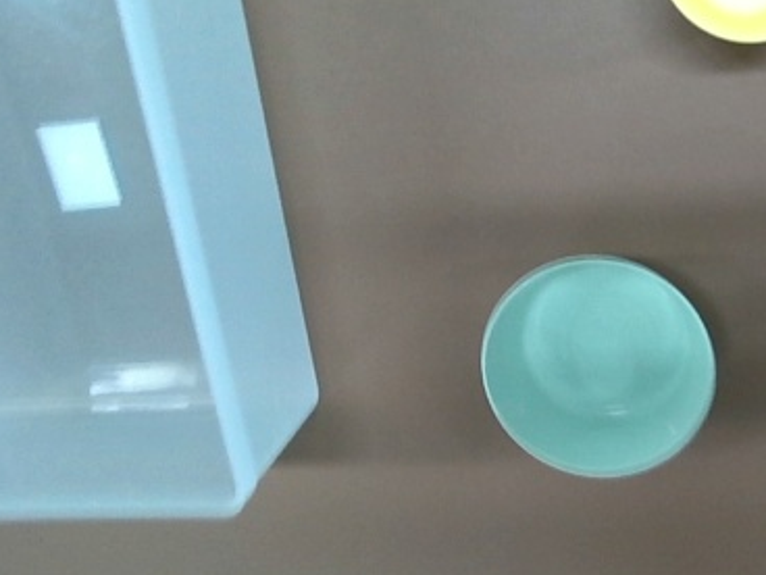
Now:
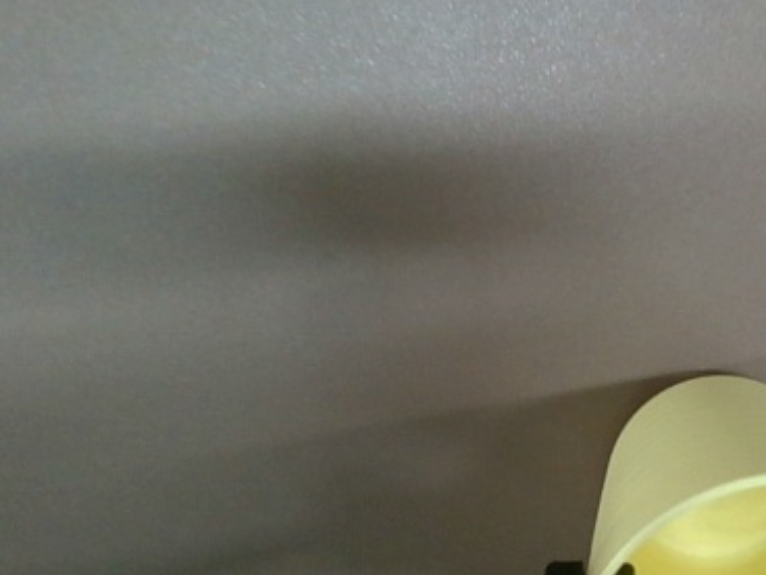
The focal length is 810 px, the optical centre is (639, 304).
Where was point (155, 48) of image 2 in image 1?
out of view
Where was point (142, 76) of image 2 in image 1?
out of view
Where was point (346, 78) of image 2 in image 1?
out of view
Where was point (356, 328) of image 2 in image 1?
out of view
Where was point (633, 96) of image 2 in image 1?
out of view
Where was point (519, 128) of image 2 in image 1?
out of view
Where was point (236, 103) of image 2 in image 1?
out of view
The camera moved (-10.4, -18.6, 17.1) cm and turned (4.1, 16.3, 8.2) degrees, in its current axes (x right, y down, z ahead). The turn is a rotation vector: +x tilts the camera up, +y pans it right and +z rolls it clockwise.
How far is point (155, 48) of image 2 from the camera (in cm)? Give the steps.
In image 1: out of view, so can't triangulate
Estimated depth ≈ 16.9 cm
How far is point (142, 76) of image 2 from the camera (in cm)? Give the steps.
In image 1: out of view, so can't triangulate
Estimated depth ≈ 16.9 cm
